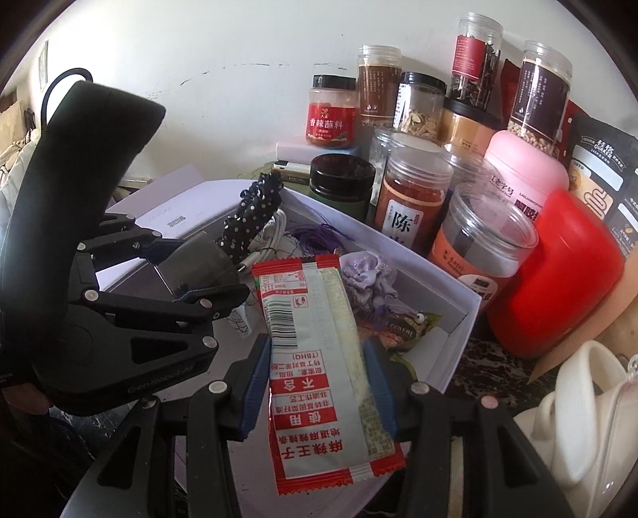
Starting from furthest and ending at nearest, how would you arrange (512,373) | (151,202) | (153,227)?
(151,202)
(153,227)
(512,373)

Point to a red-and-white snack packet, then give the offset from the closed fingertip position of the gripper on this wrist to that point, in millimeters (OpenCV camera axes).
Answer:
[319, 355], offset (0, 3, -13)

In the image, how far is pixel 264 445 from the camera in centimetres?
13.7

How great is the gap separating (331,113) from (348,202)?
0.142 m

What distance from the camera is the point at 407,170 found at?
180mm

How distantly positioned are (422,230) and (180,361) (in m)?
0.210

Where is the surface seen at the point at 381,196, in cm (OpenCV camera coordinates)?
(6.0, -7.4, 21.7)

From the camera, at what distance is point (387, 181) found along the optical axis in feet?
0.657

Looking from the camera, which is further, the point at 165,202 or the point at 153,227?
the point at 165,202

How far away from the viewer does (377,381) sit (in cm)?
9.2

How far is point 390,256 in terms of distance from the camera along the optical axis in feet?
0.677

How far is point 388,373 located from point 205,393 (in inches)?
2.65

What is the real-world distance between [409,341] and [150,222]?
0.998 feet

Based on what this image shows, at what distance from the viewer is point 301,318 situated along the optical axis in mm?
131

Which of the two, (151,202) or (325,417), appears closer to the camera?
(325,417)

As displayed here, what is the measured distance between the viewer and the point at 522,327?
16.5cm

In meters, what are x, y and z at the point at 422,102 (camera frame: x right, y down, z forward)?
(0.123, -0.203, 0.215)

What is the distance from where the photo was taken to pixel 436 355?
18.2 centimetres
